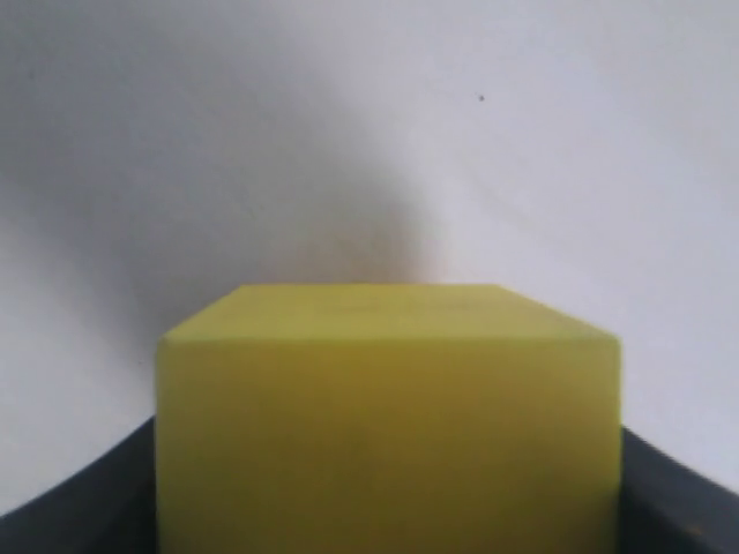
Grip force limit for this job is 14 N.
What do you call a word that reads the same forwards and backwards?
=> It's called a palindrome.
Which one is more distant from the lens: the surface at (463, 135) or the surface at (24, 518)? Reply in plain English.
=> My answer is the surface at (463, 135).
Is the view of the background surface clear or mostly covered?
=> Partly blocked, upper part clear
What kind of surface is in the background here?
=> It's a plain, pale white-grey surface with a soft shadow on it.
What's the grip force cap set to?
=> 14 N
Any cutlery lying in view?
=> No, none in view
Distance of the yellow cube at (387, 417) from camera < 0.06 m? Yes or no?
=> No
